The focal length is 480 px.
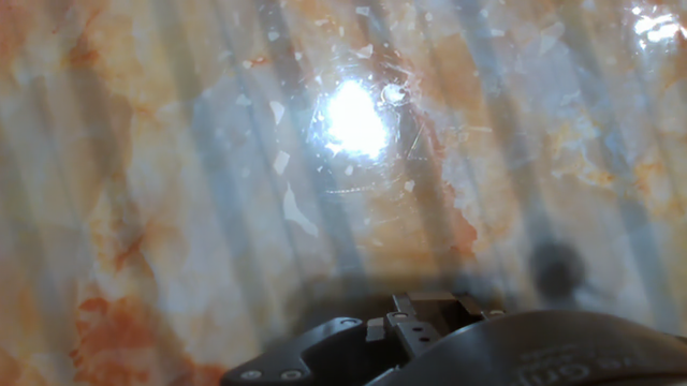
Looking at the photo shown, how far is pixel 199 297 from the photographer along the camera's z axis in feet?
0.733

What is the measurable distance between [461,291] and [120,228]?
15.9 cm

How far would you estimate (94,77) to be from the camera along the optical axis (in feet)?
0.732

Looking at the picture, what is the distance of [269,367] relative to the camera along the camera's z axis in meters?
0.111

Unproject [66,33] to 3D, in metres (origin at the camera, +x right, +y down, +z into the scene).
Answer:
(-0.130, -0.074, 0.223)

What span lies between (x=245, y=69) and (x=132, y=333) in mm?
132

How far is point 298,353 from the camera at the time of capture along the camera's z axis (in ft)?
0.384

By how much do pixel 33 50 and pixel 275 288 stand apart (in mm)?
155

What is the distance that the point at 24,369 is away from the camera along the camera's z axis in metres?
0.220

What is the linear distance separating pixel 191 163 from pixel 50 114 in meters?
0.067

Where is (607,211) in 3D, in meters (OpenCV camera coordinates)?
(0.121, 0.008, 0.230)

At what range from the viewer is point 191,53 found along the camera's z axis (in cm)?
22.5

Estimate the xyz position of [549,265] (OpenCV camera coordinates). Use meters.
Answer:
(0.093, 0.033, 0.229)

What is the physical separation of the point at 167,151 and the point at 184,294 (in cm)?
6.6

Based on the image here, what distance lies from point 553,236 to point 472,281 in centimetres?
4.4

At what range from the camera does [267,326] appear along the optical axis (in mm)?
224

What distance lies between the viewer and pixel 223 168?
22.5cm

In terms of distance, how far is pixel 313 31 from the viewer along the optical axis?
8.94 inches
